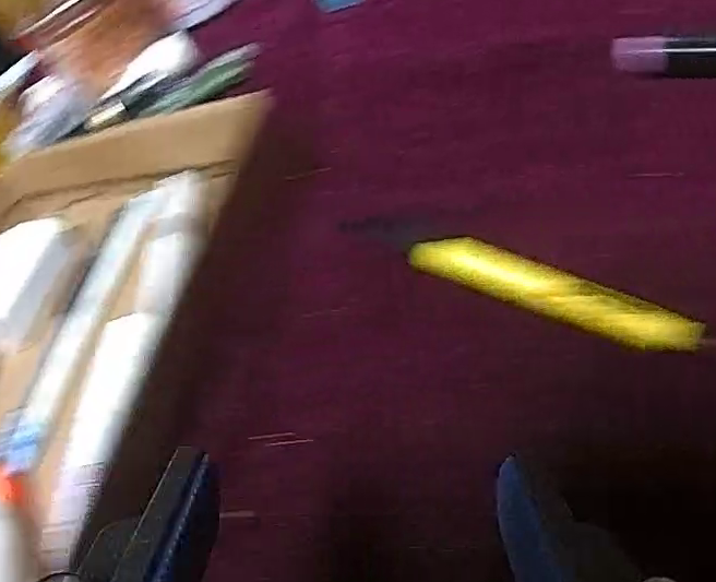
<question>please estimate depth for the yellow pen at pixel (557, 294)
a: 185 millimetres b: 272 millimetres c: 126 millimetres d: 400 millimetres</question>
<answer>a</answer>
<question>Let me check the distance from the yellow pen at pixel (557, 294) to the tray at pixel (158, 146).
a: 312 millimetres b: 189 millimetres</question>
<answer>b</answer>
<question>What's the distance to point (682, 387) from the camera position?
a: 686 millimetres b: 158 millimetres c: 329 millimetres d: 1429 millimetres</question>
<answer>b</answer>
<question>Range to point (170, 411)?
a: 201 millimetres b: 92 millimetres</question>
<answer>a</answer>
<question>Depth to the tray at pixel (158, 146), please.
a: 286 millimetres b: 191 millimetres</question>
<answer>a</answer>
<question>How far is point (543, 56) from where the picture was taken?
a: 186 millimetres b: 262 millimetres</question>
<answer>b</answer>
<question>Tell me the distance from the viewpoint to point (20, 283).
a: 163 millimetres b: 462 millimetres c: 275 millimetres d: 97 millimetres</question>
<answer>c</answer>
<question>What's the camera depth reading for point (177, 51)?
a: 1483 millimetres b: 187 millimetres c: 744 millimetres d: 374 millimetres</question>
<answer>d</answer>
